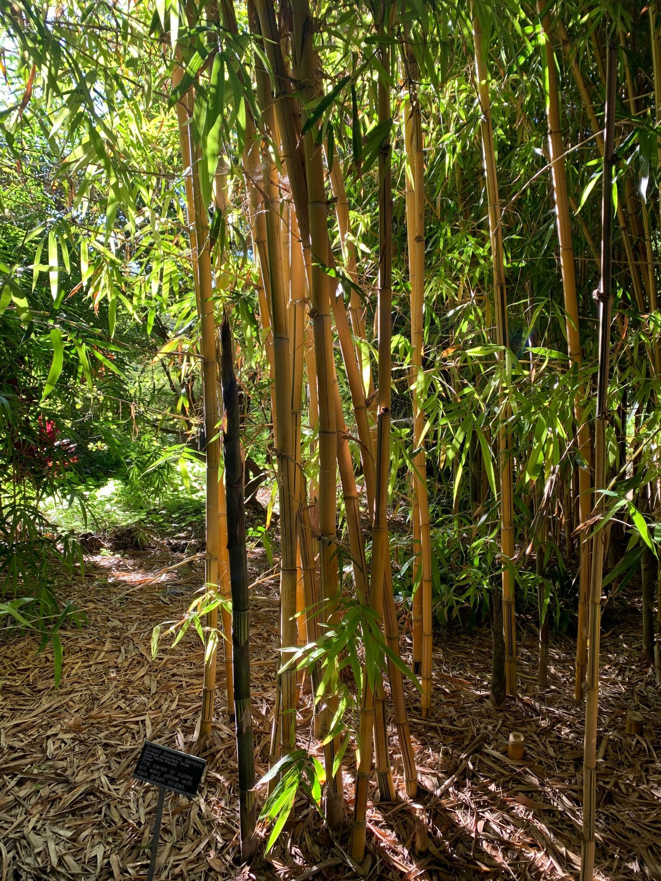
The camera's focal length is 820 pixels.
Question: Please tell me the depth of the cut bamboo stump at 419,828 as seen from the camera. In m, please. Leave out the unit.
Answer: 2.563

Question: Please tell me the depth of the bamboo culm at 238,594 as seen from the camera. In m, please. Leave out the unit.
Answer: 2.299

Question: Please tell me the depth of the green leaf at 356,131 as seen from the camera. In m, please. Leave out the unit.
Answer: 1.975

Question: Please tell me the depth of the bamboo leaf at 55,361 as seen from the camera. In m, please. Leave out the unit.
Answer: 2.074

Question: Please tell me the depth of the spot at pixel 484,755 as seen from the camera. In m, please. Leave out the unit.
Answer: 3.003

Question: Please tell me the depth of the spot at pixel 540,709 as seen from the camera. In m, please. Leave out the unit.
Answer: 3.286

